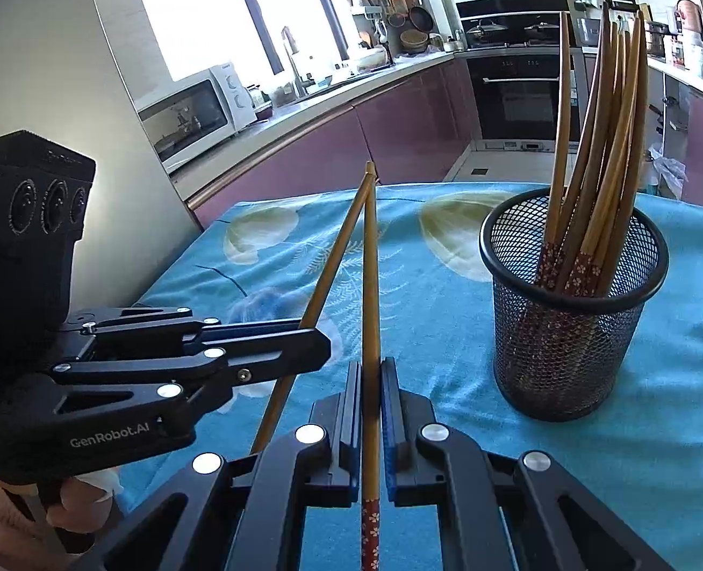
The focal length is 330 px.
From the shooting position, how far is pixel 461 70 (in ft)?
6.11

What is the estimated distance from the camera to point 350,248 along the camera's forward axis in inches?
13.67

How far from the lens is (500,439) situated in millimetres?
156

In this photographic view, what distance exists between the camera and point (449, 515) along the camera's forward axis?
5.5cm

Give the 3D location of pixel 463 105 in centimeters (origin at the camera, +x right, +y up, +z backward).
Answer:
(79.7, 131.4, -203.8)

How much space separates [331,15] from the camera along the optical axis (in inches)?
70.63

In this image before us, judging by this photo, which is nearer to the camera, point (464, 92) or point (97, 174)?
point (97, 174)

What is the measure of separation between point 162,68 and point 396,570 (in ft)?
4.92

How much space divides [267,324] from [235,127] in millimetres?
976

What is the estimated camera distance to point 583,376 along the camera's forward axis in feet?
0.42

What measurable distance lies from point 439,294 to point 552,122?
232.0 centimetres

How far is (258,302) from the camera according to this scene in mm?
333

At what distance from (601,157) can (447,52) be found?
2391mm

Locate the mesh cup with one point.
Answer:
(570,348)

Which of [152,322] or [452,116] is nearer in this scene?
[152,322]

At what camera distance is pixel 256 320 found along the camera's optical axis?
12.30 inches

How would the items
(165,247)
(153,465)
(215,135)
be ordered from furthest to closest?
1. (215,135)
2. (165,247)
3. (153,465)

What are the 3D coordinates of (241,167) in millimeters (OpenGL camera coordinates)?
(-278, 295, -758)
